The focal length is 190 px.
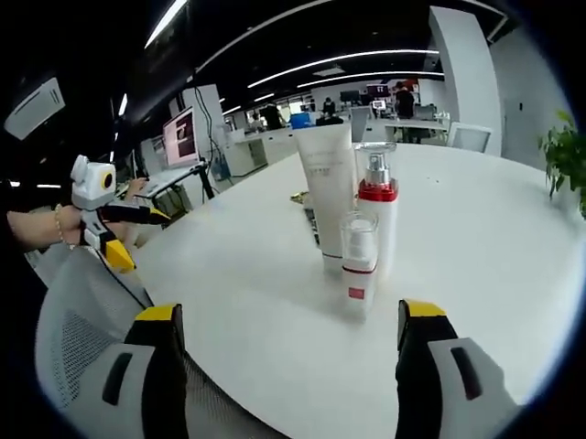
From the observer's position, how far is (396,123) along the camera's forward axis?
6.872 feet

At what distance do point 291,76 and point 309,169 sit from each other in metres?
5.93

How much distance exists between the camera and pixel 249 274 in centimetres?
29.3

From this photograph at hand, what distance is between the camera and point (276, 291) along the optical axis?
9.95 inches

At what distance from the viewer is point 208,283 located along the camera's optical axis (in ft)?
0.95

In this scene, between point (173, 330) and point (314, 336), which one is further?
point (314, 336)

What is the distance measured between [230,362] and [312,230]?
0.866ft

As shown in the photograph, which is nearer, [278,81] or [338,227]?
[338,227]

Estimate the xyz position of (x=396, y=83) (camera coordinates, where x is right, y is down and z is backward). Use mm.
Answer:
(3074, -3951, -3900)

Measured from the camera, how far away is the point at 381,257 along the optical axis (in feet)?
0.63

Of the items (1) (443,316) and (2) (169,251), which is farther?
(2) (169,251)

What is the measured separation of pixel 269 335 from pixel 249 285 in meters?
0.09

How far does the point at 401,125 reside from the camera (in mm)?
1895

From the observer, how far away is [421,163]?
1.853 feet

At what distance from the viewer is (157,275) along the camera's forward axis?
331mm

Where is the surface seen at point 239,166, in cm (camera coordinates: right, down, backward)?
(-102.8, -109.0, -373.7)

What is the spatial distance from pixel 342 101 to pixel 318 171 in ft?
18.40

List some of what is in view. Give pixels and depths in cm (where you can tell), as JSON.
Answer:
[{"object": "tube", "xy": [328, 197], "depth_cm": 20.2}, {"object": "pump bottle", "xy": [377, 224]}, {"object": "small bottle", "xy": [359, 265], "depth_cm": 14.4}]
